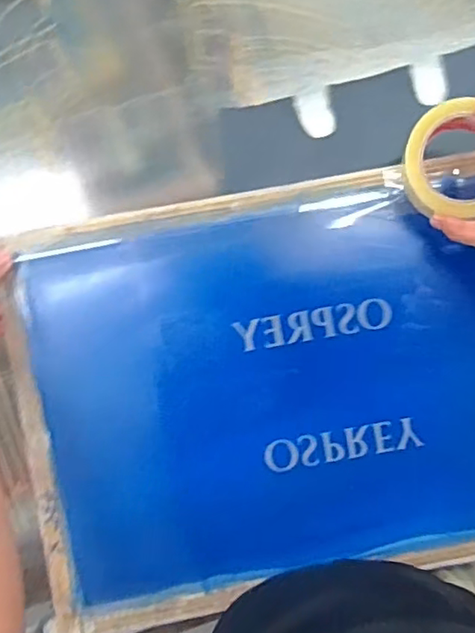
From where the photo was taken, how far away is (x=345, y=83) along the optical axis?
2.087 feet

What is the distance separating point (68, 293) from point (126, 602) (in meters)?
0.308

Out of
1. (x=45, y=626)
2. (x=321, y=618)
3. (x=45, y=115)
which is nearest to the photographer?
(x=321, y=618)

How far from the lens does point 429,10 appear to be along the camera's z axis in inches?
24.88

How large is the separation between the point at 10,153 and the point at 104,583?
0.439 meters

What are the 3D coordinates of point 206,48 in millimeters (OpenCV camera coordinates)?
(-29, -272, 626)

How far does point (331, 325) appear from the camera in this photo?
1.911ft

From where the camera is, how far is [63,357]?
23.58 inches

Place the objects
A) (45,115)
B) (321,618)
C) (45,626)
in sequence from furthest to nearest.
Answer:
(45,115) → (45,626) → (321,618)

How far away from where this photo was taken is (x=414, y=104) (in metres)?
0.639

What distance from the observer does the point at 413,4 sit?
2.078 ft

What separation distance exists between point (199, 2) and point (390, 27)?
201mm

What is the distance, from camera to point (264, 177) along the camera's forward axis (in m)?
0.658

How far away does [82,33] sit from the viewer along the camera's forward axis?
62.6 cm

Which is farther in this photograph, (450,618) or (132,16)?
(132,16)

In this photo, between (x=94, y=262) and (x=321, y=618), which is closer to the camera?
(x=321, y=618)

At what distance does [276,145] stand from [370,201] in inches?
4.89

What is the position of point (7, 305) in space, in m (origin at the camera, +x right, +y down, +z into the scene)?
(-0.223, -0.009, 0.610)

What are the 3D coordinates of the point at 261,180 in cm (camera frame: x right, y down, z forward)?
(2.8, -14.8, 65.9)

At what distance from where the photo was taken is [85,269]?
0.603m

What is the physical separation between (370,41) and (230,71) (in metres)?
0.153

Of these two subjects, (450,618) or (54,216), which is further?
(54,216)

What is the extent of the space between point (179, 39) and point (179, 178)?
0.135m
